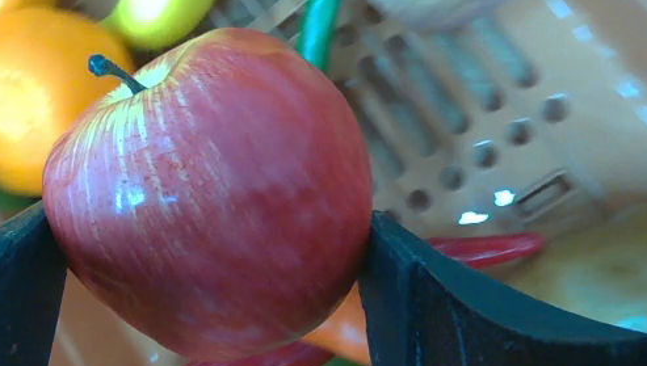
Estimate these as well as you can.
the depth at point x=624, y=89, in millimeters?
234 mm.

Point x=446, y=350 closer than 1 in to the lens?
No.

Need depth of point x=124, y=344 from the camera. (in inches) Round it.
10 in.

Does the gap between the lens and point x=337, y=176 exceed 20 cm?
No.

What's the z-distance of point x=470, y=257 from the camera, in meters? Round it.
0.21 m.

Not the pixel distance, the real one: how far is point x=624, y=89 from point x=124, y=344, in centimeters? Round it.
23 cm.

